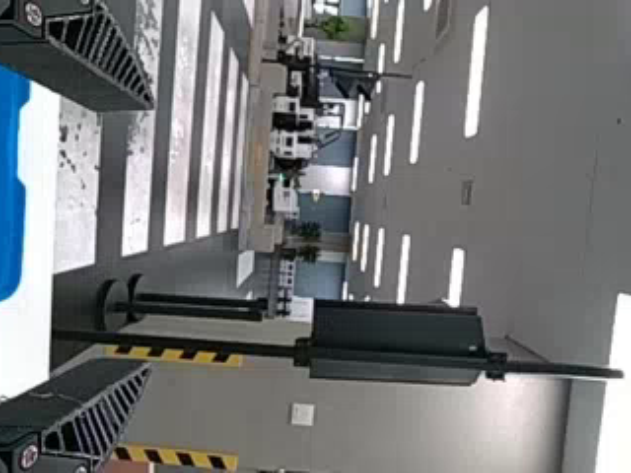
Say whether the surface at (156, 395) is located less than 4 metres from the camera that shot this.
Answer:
Yep.
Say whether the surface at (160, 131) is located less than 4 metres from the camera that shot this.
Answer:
Yep.
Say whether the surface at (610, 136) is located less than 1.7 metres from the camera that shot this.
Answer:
Nope.
